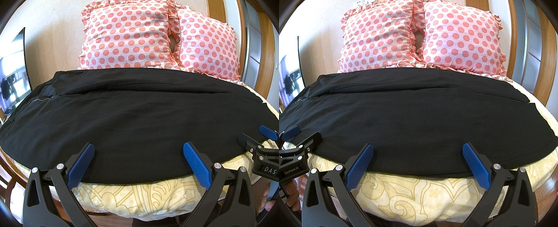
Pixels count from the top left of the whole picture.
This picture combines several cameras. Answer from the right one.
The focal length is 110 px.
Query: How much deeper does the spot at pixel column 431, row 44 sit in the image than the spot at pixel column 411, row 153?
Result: Roughly 28.6 centimetres.
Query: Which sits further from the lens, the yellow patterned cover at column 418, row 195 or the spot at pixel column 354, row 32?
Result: The spot at pixel column 354, row 32.
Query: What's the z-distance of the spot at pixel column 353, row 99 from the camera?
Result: Roughly 20.7 centimetres.
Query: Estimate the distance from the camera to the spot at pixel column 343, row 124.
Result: Roughly 14.3 centimetres.
